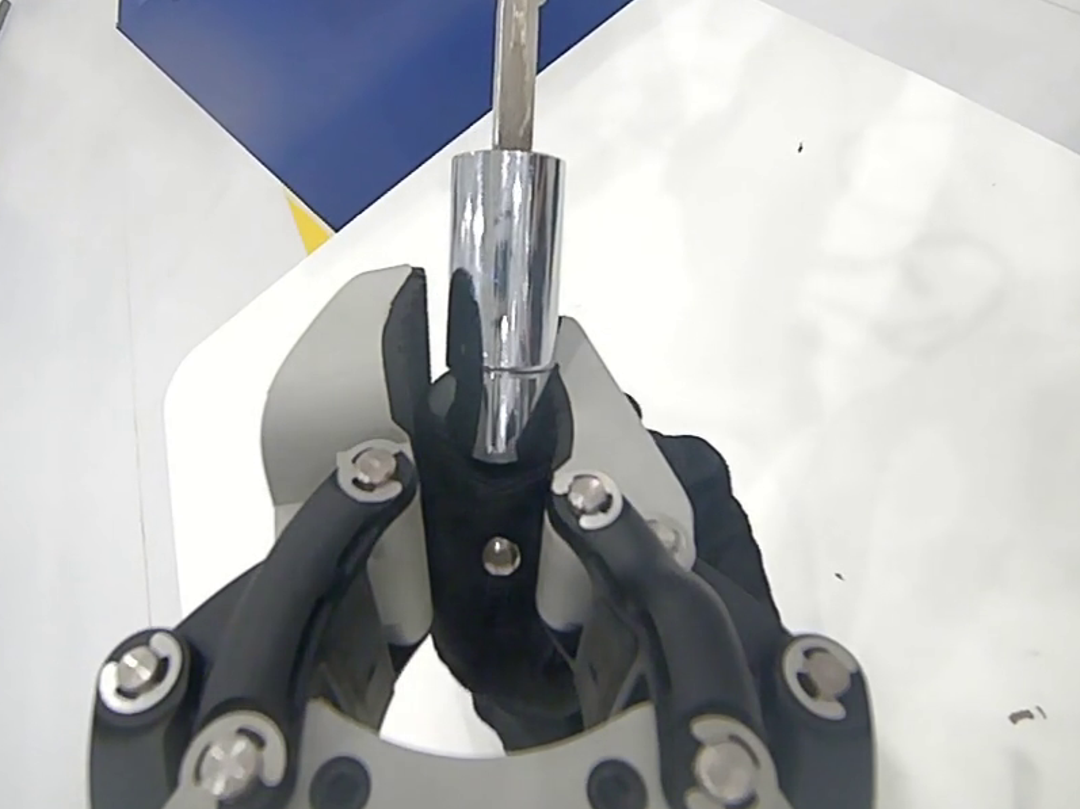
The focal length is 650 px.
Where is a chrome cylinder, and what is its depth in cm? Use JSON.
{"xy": [503, 190], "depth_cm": 10.5}
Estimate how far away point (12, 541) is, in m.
1.675
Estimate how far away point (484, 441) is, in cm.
10.2
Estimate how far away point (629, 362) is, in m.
0.382
